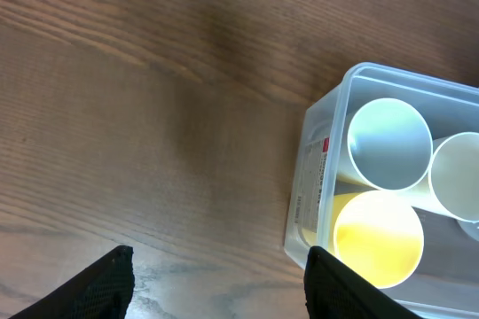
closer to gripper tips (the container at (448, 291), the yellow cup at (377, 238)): the yellow cup
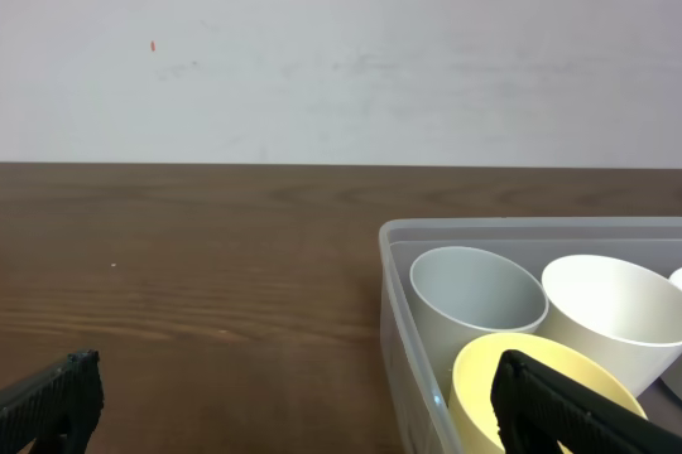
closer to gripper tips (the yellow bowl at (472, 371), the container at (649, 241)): the yellow bowl
